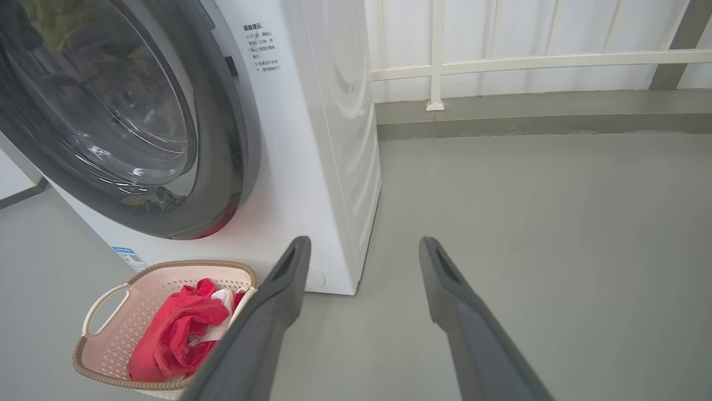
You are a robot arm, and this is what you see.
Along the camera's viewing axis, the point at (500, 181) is 29.8 inches out.
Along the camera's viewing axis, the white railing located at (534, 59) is 35.6 inches out.
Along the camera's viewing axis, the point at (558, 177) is 28.8 inches out.
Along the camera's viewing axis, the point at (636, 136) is 32.8 inches out.
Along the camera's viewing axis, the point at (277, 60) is 11.0 inches out.
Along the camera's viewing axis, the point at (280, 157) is 13.8 inches out.
